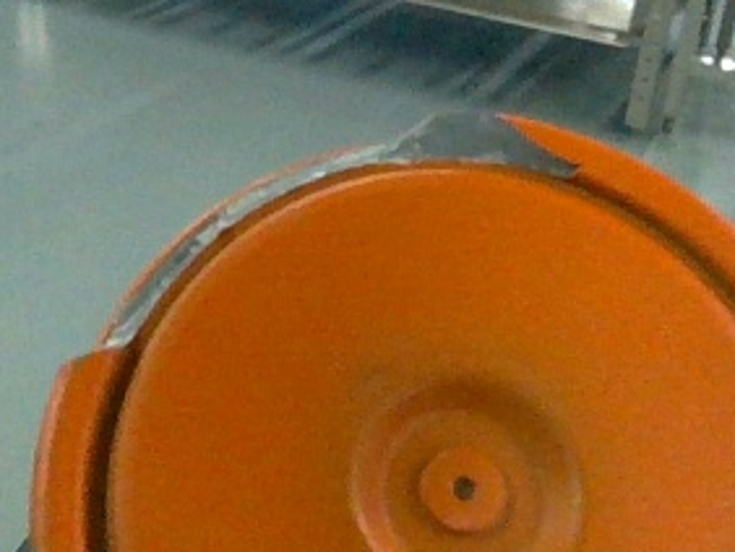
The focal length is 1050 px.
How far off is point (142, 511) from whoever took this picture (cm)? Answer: 6.8 cm
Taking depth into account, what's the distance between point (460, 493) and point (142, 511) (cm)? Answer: 2.1 cm
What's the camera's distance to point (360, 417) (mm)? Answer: 71 mm
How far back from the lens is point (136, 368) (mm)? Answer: 69 mm
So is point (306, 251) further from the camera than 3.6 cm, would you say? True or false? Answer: true
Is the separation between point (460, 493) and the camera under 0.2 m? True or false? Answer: true
